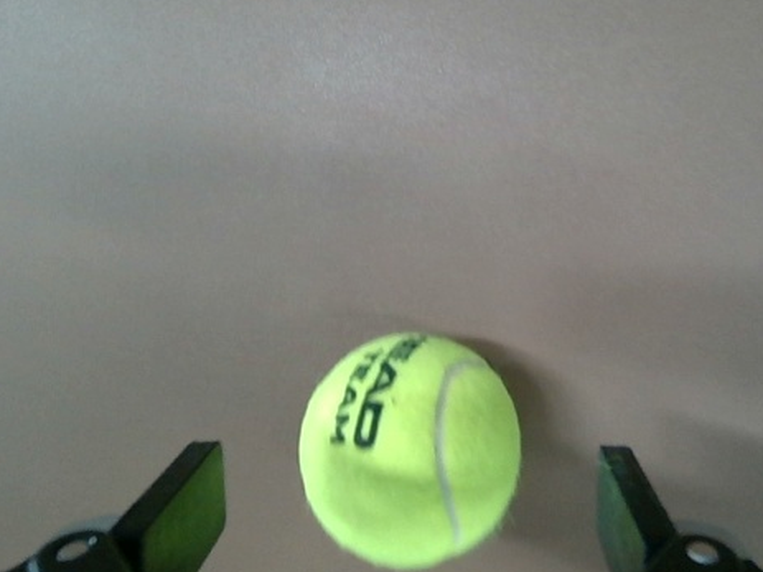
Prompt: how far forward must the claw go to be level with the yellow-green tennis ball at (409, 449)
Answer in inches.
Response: About 0.4 in.

